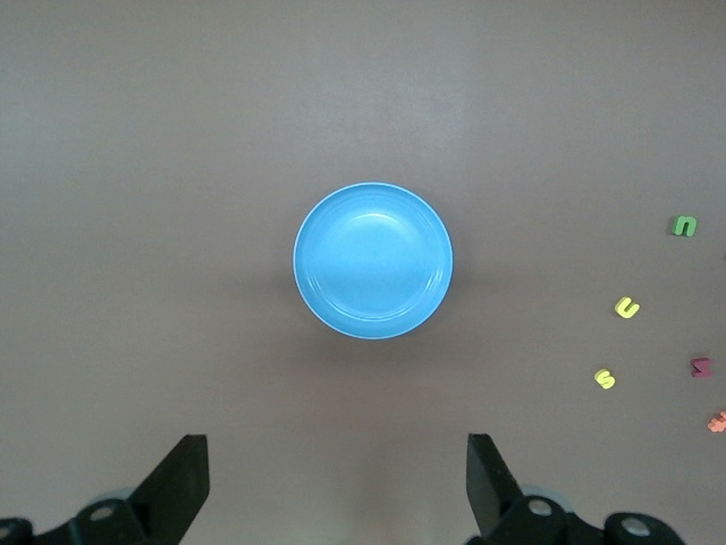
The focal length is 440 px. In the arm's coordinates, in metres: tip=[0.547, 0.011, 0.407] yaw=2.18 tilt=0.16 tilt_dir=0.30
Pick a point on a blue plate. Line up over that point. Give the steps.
Blue plate: at (371, 256)
Spot straight below the gripper: (373, 250)
Error right in the picture ≈ -0.002 m
Error up in the picture ≈ -0.007 m
Picture right, in the arm's axes = (cos(yaw), sin(yaw)) = (cos(2.18), sin(2.18)) = (-0.572, 0.820)
Picture up, in the arm's axes = (-sin(yaw), cos(yaw)) = (-0.820, -0.572)
Move = error right × picture right + error up × picture up = -0.002 × (-0.572, 0.820) + (-0.007) × (-0.820, -0.572) = (0.007, 0.002) m
Goal = tip + move = (0.547, 0.011) + (0.007, 0.002) = (0.554, 0.013) m
Length of the move = √(0.007² + 0.002²) = 0.007 m
Lined up before the move (within 0.02 m)? 0.007 < 0.02, so yes
